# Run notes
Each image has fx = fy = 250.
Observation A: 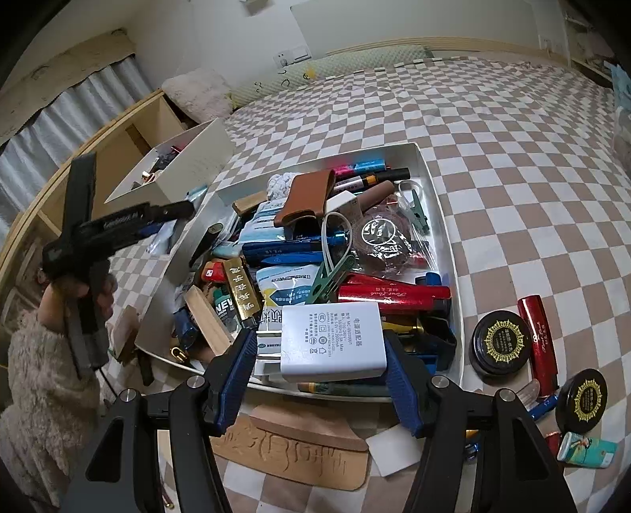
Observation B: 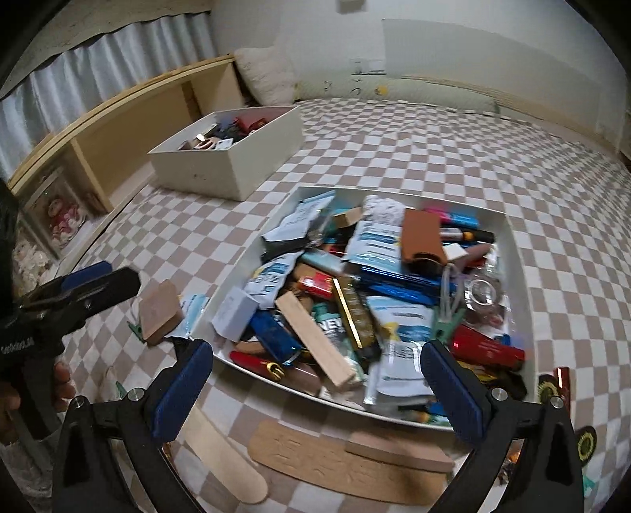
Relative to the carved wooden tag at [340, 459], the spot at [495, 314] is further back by five centimetres.
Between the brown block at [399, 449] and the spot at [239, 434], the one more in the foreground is the brown block at [399, 449].
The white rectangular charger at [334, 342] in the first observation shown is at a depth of ten centimetres.
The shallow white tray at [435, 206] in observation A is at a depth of twenty centimetres.
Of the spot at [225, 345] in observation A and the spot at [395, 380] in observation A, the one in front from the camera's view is the spot at [395, 380] in observation A.
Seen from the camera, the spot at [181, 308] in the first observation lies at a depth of twenty-four centimetres.
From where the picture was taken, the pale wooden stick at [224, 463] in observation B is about fourteen centimetres away.
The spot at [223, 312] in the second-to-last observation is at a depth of twenty centimetres.
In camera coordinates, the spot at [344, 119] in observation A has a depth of forty-seven centimetres.
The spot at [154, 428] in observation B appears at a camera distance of five centimetres.
